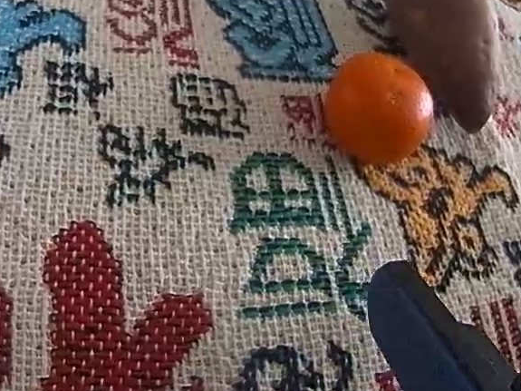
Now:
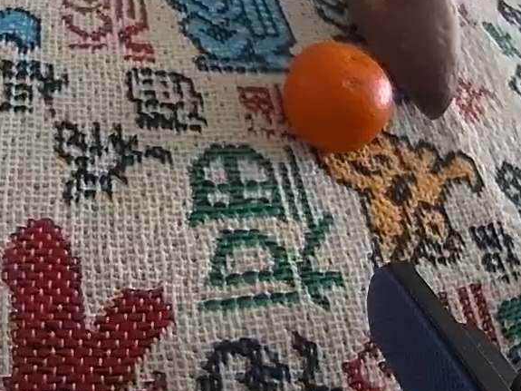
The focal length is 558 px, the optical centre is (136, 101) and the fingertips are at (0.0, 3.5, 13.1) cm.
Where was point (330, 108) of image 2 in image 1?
[371, 119]
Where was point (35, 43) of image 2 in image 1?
[80, 45]
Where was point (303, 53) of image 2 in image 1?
[345, 63]
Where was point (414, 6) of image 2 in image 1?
[455, 20]
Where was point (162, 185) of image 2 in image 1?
[204, 191]
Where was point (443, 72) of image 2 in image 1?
[482, 86]
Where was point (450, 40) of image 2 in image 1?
[490, 55]
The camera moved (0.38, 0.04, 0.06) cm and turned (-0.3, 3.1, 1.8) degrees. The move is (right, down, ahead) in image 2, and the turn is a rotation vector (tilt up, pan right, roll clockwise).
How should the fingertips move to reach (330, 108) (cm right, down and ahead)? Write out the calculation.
Match in image 1: (371, 119)
Lens distortion: too large to triangulate
Depth ≈ 14.3 cm
Right of the camera ≈ 5.2 cm
Down from the camera ≈ 0.2 cm
From the fingertips = (right, down, depth) - fingertips = (5.2, 0.2, 14.3) - (0.0, 3.5, 13.1) = (5.2, -3.3, 1.2) cm
Between the fingers? no
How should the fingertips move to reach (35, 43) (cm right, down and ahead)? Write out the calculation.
Match in image 1: (80, 45)
Lens distortion: too large to triangulate
Depth ≈ 16.4 cm
Right of the camera = (x - centre x) × depth / focal length = (35 - 136) × 16.4 / 558 = -3.0 cm
Down from the camera = (y - centre y) × depth / focal length = (43 - 101) × 16.4 / 558 = -1.7 cm
From the fingertips = (right, down, depth) - fingertips = (-3.0, -1.7, 16.4) - (0.0, 3.5, 13.1) = (-3.0, -5.2, 3.3) cm
Between the fingers? no
